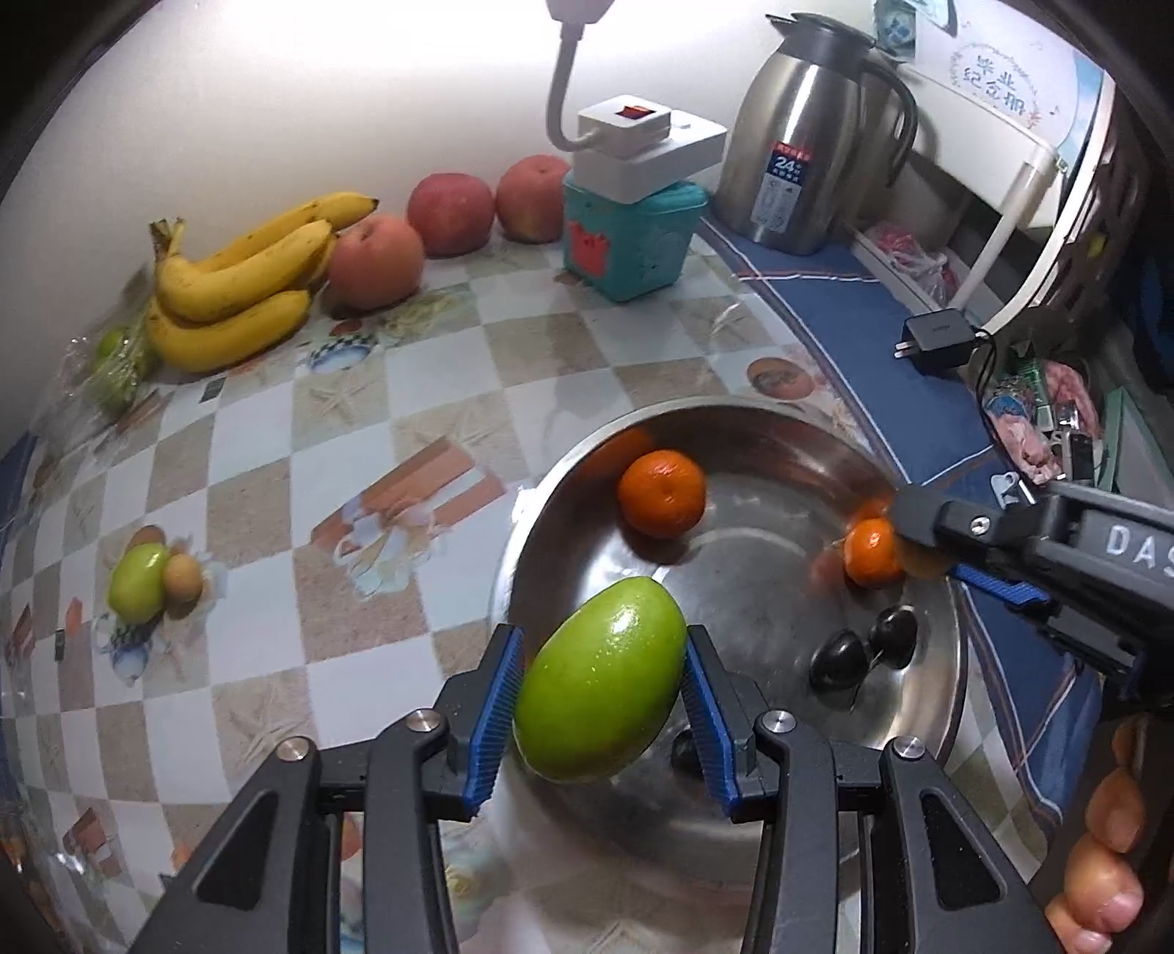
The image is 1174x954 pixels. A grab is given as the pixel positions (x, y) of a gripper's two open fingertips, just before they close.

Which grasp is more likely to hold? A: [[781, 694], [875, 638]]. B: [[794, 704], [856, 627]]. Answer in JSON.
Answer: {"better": "B", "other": "blocked"}

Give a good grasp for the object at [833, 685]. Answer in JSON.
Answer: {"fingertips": [[820, 618], [839, 713]]}

